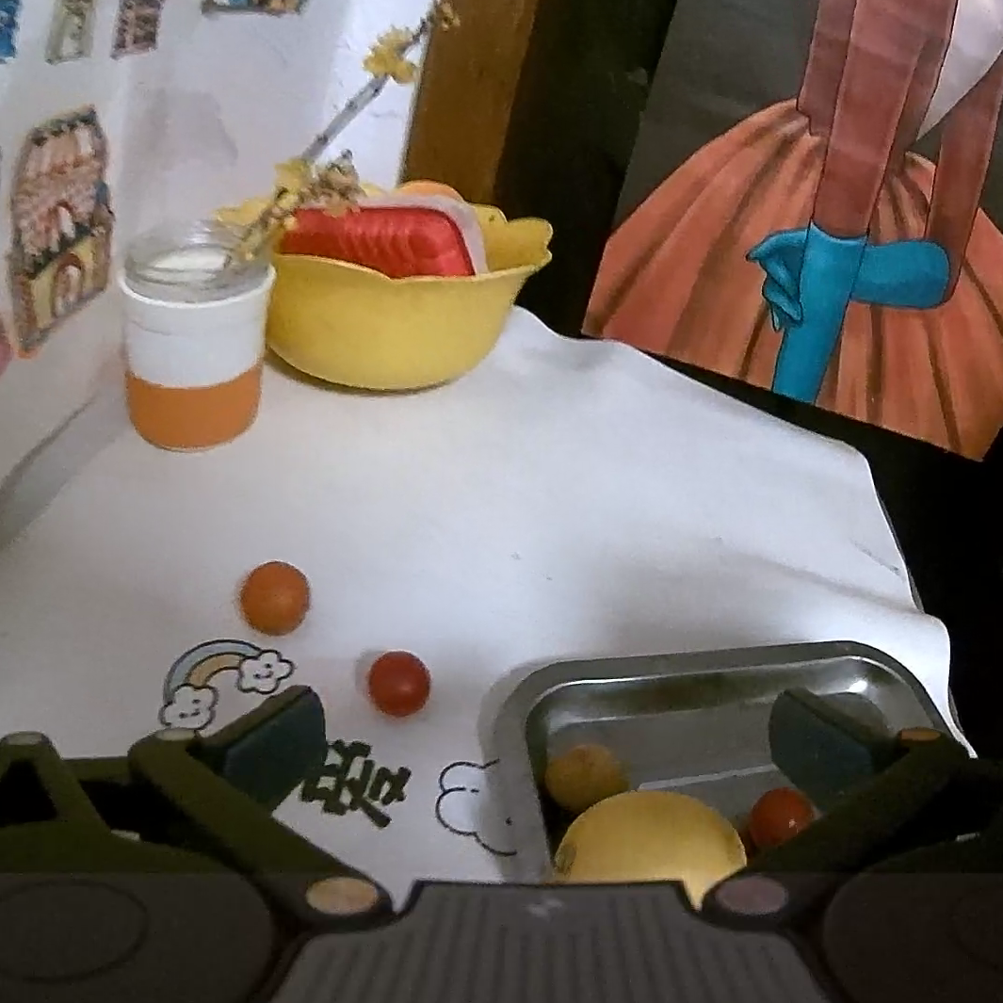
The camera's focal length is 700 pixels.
Pushing the red tomato at x=396, y=680 to the yellow bowl at x=344, y=323 moves it, in depth from the camera, farther
The way the red tomato at x=396, y=680 must go, vertically in the frame, to land at the yellow bowl at x=344, y=323 is up.
To sit at the horizontal centre of the frame, the yellow bowl at x=344, y=323 should move right.
